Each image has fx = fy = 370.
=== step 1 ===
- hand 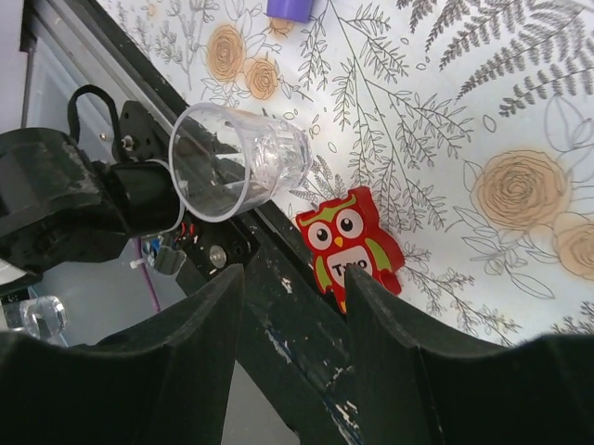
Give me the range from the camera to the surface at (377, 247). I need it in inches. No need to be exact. about 8 inches
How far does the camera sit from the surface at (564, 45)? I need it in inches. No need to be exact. about 6 inches
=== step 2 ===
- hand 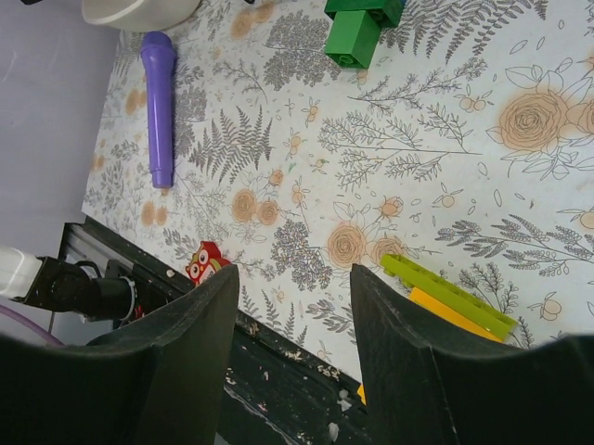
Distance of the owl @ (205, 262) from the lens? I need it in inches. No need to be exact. about 17 inches
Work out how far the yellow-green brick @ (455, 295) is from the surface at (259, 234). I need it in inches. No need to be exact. about 9 inches
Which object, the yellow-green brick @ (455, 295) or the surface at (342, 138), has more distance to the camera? the surface at (342, 138)
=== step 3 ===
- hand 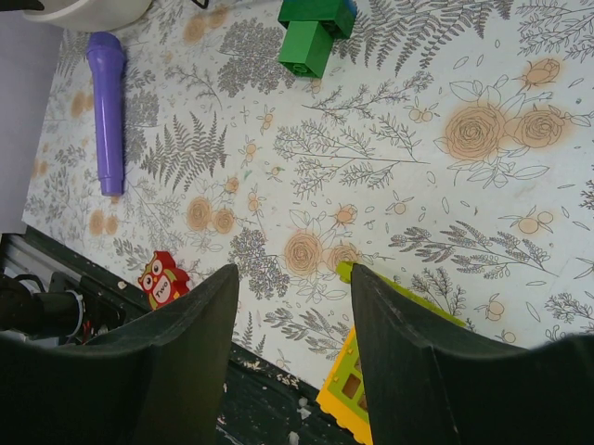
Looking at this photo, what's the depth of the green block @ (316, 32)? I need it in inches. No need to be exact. about 12 inches
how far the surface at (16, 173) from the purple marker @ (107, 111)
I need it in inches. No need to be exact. about 13 inches
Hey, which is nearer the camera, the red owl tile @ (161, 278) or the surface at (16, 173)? the red owl tile @ (161, 278)
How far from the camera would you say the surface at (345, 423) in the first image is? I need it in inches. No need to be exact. about 11 inches
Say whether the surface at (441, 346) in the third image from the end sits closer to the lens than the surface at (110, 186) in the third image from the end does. yes
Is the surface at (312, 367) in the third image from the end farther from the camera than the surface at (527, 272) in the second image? yes
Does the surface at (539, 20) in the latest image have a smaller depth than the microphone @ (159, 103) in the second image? yes
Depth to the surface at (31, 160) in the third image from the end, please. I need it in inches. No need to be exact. about 9 inches
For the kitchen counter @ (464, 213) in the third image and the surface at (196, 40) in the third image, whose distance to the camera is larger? the surface at (196, 40) in the third image
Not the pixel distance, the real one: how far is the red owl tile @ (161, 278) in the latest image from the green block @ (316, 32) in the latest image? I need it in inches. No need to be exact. about 12 inches
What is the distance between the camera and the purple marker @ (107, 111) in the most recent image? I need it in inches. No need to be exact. about 19 inches
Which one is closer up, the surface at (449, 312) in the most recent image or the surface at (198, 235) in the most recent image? the surface at (449, 312) in the most recent image
